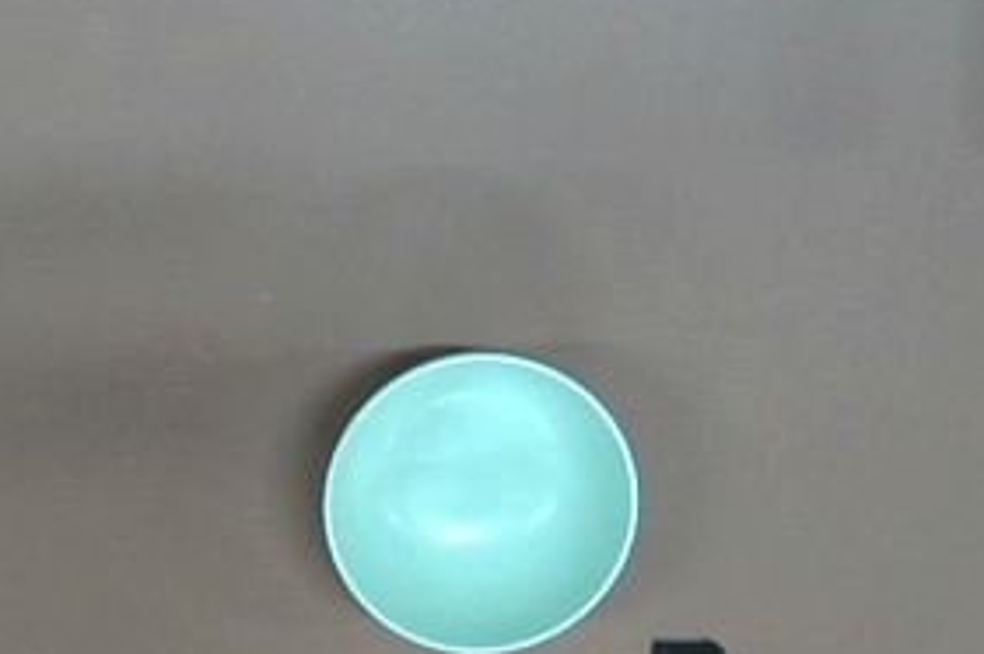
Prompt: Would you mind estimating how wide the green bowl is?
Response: 135 mm

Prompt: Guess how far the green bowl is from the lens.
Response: 618 mm

